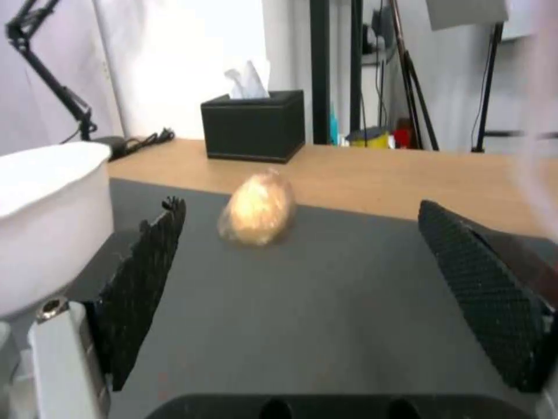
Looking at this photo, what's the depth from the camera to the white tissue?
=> 606 millimeters
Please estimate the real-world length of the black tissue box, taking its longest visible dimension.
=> 224 millimeters
